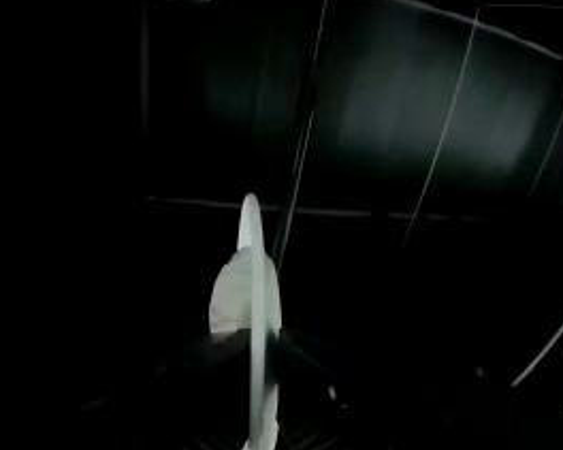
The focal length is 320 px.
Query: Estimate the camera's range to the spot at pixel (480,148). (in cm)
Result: Somewhere near 40.6 centimeters.
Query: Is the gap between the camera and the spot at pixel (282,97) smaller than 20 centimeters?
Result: No
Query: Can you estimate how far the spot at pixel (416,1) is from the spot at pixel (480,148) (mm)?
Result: It's about 224 millimeters.
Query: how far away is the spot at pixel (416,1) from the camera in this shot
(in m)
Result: Roughly 0.290 meters.
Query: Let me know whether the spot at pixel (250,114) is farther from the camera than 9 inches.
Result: Yes
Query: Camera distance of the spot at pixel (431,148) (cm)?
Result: 40.0 centimeters.
